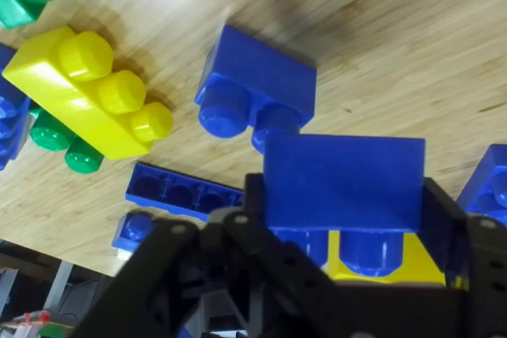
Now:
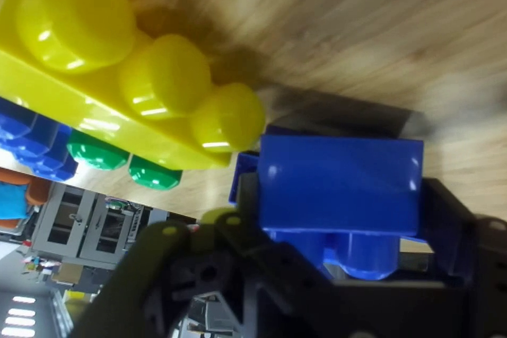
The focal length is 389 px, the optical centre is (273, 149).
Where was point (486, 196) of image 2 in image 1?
hidden
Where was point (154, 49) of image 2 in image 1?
[111, 73]
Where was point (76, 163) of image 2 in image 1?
[6, 158]
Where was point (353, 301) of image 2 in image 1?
on the gripper
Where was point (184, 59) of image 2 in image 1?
[126, 80]
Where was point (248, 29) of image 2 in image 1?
[161, 71]
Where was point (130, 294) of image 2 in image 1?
on the gripper
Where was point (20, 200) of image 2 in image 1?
out of view
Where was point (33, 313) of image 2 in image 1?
out of view
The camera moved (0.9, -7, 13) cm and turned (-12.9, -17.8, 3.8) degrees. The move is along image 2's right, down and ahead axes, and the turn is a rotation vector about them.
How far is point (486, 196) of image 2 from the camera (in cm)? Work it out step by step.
Match in image 1: hidden, so can't triangulate
Depth ~ 24.5 cm
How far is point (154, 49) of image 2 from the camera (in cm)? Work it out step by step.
Match in image 1: (111, 73)
Lens distortion: small
With the camera's turn undone = (111, 73) rotated by (12.9, 17.8, -3.8) degrees = (227, -7)
Disparity in x = 227 - 154 = 73 px
Pixels from centre = 227 - 273 = -46 px
Depth = (focal length * move right - pixels from centre * move ahead) / disparity = (389 * 0.9 - (-46) * 13) / 73 = (350.1 - (-598)) / 73 = 948.1 / 73 = 13.0 cm
